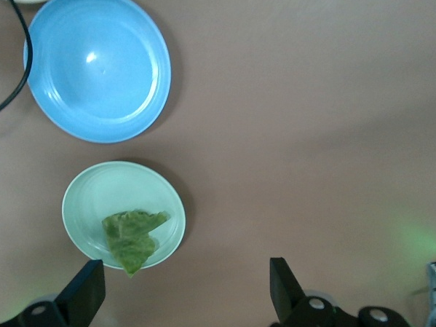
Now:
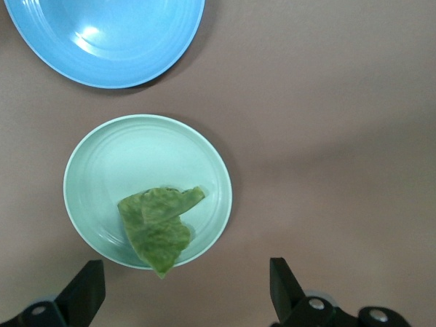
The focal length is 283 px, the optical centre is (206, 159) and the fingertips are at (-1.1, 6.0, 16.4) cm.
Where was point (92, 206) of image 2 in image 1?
[82, 221]
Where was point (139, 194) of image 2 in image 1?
[118, 214]
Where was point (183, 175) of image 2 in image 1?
[152, 203]
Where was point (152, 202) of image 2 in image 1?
[127, 222]
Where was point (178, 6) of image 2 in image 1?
[152, 86]
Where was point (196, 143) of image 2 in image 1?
[162, 182]
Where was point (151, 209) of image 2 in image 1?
[126, 227]
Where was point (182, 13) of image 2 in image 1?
[155, 90]
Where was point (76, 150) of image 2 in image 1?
[73, 184]
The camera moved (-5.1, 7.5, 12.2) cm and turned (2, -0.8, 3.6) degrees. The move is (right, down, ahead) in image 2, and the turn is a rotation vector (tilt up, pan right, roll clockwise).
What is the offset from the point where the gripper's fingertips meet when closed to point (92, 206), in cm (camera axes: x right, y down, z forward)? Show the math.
Match in image 1: (82, 221)
Lens distortion: small
Corrected for the turn = (82, 221) rotated by (-2, 0.8, -3.6) degrees = (90, 239)
Parallax in y = 239 - 206 = 33 px
Pixels from centre = 239 - 159 = 80 px
Depth = (focal length * move down - pixels from centre * move ahead) / parallax = (283 * 7.5 - 80 * 12.2) / 33 = (2122.5 - 976) / 33 = 1146.5 / 33 = 34.7 cm
Right of the camera = (x - centre x) * depth / focal length = (92 - 206) * 34.7 / 283 = -14.0 cm
Down from the camera = (y - centre y) * depth / focal length = (206 - 159) * 34.7 / 283 = 5.8 cm
Offset = (right, down, depth) - fingertips = (-14.0, 5.8, 34.7) - (-1.1, 6.0, 16.4) = (-12.9, -0.2, 18.3) cm
Would closing now pinch that exact spot? no
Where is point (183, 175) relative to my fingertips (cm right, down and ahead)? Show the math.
Match in image 1: (152, 203)
Lens distortion: small
Corrected for the turn = (152, 203) rotated by (-2, 0.8, -3.6) degrees = (159, 216)
Parallax in y = 216 - 175 = 41 px
Pixels from centre = 216 - 159 = 57 px
Depth = (focal length * move down - pixels from centre * move ahead) / parallax = (283 * 7.5 - 57 * 12.2) / 41 = (2122.5 - 695.4) / 41 = 1427.1 / 41 = 34.8 cm
Right of the camera = (x - centre x) * depth / focal length = (183 - 206) * 34.8 / 283 = -2.8 cm
Down from the camera = (y - centre y) * depth / focal length = (175 - 159) * 34.8 / 283 = 2.0 cm
Offset = (right, down, depth) - fingertips = (-2.8, 2.0, 34.8) - (-1.1, 6.0, 16.4) = (-1.7, -4.0, 18.4) cm
Would closing now pinch that exact spot? no
